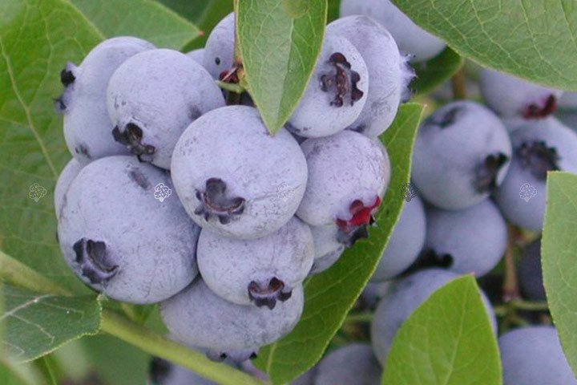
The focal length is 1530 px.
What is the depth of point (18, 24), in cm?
19.3
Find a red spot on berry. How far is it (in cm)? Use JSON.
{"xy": [358, 216], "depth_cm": 16.3}
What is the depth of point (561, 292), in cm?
18.2
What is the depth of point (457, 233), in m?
0.222
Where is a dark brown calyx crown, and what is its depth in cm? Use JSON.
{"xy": [340, 81], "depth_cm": 16.0}
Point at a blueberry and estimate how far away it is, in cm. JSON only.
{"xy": [127, 233], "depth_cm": 16.4}
